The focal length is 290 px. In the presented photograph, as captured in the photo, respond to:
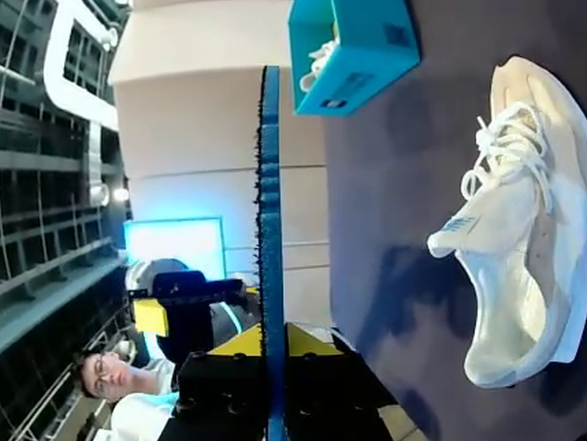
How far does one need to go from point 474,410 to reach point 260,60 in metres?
1.808

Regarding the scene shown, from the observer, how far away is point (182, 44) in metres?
1.494

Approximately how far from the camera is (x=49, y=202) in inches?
158.79

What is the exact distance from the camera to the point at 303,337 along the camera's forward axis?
0.313 feet

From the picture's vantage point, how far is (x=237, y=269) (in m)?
1.995

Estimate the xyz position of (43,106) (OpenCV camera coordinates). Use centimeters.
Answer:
(-426.9, -198.8, 325.7)

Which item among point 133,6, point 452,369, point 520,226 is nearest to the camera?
point 520,226

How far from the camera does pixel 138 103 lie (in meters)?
1.526

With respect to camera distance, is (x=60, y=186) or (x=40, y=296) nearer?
(x=40, y=296)

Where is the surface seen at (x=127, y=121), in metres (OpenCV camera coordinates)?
(-1.071, -0.652, 1.579)

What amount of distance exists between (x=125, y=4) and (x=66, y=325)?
6.556 metres

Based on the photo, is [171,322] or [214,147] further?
[214,147]

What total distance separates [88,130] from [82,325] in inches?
163.89

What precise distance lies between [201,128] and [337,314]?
141.2cm

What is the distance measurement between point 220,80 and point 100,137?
5267mm

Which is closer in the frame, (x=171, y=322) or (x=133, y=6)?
(x=171, y=322)

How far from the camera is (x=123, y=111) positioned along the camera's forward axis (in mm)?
1536

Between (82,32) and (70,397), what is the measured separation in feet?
23.326

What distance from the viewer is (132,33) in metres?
1.461

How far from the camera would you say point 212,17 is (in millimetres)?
1578

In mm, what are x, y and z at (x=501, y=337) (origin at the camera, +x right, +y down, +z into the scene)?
(184, 102, 189)

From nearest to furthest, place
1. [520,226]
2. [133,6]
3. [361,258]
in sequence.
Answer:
[520,226], [361,258], [133,6]

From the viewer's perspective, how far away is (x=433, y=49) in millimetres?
342
